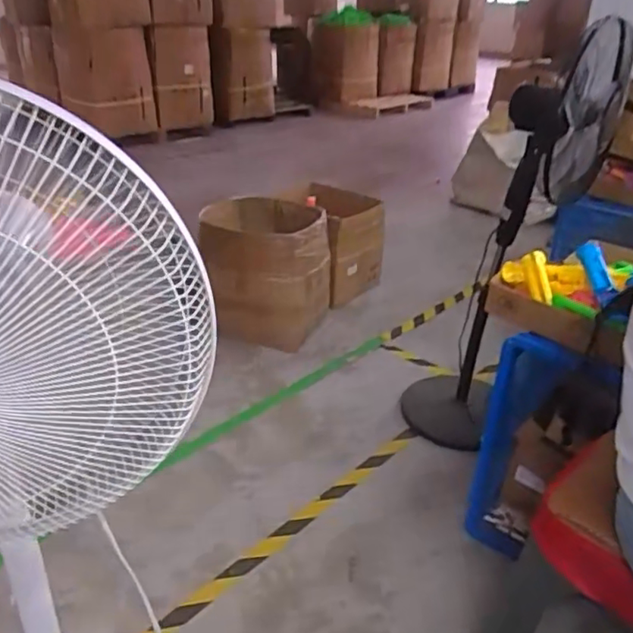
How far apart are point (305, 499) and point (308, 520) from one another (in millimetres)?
70

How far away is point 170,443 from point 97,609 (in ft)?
3.21

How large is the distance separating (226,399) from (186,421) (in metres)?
1.44

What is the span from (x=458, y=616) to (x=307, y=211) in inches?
59.10

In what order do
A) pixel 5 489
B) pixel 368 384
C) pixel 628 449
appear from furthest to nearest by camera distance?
pixel 368 384, pixel 628 449, pixel 5 489

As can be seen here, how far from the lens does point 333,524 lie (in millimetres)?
1483

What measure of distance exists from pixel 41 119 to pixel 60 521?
1.084 ft

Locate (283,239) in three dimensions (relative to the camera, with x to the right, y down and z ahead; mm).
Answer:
(-113, -259, 2043)

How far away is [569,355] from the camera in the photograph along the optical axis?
1.23m

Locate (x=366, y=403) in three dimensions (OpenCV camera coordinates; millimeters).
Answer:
(161, 280, 1945)

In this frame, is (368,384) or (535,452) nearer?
(535,452)

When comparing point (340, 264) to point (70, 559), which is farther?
point (340, 264)

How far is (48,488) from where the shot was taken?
48.5cm

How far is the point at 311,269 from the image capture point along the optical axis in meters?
2.13

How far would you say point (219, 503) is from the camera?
1.52m

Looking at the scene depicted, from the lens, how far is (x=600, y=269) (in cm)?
124.0

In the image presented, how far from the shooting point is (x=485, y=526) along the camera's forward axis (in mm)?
1501

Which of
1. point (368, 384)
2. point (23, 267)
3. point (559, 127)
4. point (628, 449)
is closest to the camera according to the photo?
point (23, 267)

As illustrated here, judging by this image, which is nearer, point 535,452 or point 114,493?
point 114,493

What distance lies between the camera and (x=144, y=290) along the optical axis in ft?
1.40

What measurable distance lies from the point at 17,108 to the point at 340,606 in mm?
1186

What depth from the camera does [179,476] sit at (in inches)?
63.20

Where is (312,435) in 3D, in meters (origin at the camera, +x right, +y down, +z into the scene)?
(-0.011, 0.348, 1.773)
